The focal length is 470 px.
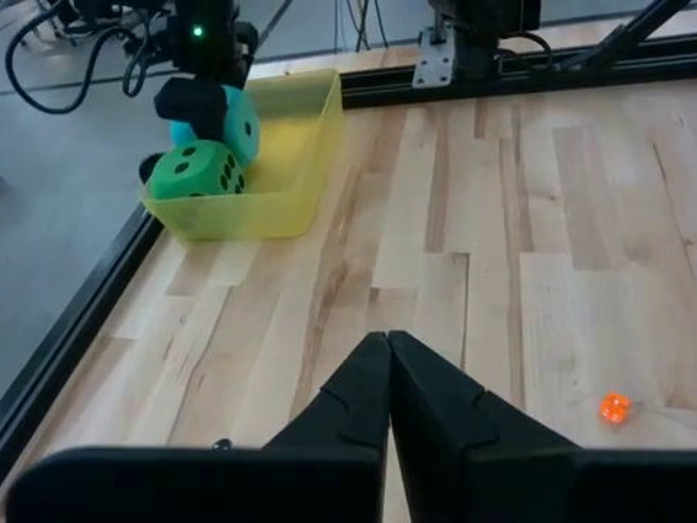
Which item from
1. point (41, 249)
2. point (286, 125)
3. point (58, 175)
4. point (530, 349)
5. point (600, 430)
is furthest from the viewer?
point (58, 175)

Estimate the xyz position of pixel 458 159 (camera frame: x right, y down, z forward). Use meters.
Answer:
(0.125, -0.117, 0.539)

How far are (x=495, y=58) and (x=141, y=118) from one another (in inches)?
113.26

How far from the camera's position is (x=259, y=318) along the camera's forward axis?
437 mm

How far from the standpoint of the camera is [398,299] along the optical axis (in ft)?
1.372

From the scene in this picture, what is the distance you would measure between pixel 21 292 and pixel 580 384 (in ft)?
7.649

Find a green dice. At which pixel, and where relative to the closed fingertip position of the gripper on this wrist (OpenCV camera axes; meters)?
(192, 172), offset (-0.170, -0.112, 0.373)

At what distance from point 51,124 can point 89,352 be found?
3.430m

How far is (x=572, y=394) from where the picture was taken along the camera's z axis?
0.329m

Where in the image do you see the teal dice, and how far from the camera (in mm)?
(233,124), 522 mm

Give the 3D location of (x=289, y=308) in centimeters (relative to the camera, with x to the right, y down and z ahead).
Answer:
(-5.5, 4.4, 43.8)

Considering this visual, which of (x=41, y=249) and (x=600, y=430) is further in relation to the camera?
(x=41, y=249)

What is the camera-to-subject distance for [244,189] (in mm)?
582

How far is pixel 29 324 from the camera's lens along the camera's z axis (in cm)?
187.9

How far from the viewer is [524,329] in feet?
1.222

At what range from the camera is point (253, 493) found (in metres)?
0.035

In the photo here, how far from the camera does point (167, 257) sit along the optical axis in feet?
1.722

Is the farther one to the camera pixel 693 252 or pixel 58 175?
pixel 58 175

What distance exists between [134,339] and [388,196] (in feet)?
0.978
